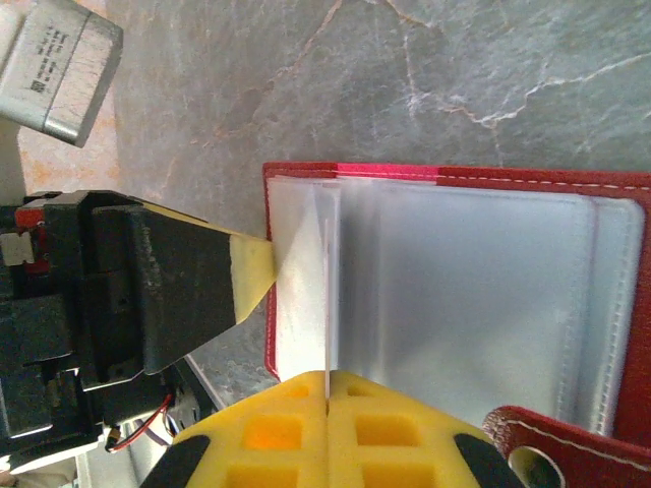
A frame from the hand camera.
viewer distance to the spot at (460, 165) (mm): 105
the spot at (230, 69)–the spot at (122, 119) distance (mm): 305
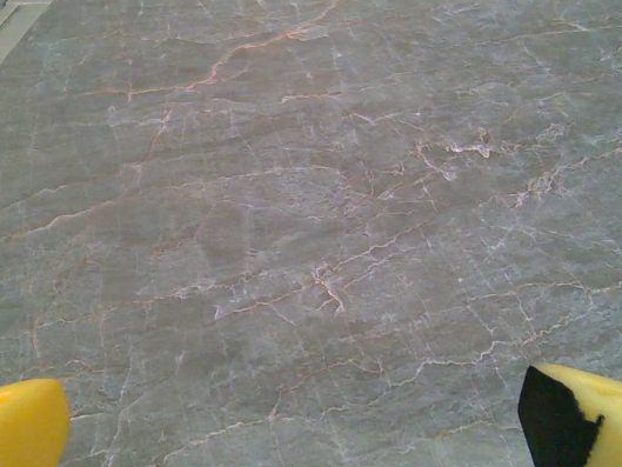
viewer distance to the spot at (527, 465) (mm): 151
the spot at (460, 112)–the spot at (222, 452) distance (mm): 202
